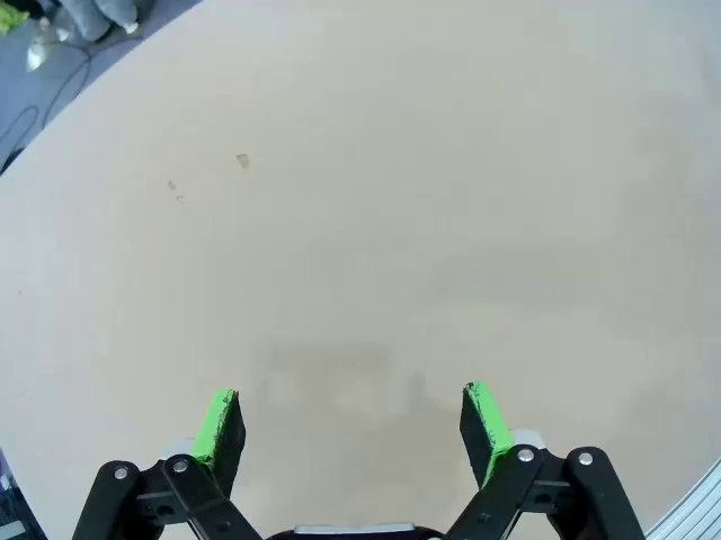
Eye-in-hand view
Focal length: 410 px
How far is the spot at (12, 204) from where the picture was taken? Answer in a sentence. The depth is 30 centimetres.
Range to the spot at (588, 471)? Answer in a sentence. It's roughly 8 centimetres from the lens.
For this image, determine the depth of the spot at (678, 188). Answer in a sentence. The spot at (678, 188) sits about 24 centimetres away.
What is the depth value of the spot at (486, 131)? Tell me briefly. 26 centimetres, roughly.
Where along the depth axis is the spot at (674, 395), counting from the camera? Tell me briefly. Somewhere near 22 centimetres.
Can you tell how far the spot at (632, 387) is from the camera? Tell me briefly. About 23 centimetres.
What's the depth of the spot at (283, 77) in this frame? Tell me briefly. 28 centimetres.
